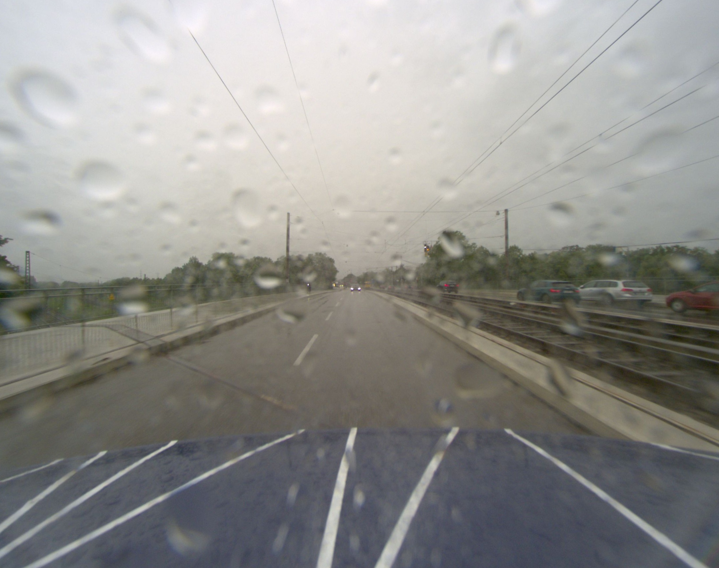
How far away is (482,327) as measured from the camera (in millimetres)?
8707

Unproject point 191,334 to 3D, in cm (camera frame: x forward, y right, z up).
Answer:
(849, -476, -143)

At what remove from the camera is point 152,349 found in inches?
265

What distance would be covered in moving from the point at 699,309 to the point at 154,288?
23170mm

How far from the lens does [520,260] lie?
7801 cm

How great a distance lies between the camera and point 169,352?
699 centimetres

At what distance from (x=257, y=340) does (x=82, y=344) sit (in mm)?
4017

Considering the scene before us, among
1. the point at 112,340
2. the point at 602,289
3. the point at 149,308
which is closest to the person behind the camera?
the point at 112,340

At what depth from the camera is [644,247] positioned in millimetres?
79169

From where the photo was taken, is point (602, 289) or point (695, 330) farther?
point (602, 289)

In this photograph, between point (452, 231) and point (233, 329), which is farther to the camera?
point (452, 231)

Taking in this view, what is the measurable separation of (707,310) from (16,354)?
22069mm

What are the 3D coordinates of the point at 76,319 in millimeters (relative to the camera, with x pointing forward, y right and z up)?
(9493, -9083, -1135)

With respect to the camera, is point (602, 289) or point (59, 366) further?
point (602, 289)

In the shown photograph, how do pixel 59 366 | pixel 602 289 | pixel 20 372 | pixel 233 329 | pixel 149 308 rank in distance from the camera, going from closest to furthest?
pixel 20 372
pixel 59 366
pixel 233 329
pixel 149 308
pixel 602 289

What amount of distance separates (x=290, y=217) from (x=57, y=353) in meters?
37.9

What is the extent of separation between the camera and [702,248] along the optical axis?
264 ft

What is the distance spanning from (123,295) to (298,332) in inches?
299

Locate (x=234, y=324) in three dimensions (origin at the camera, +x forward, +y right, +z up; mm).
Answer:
(10713, -4491, -1432)

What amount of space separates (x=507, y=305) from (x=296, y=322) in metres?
11.3

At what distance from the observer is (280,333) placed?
9439 millimetres

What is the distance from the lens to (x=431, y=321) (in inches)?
374

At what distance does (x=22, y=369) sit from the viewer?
5241 mm
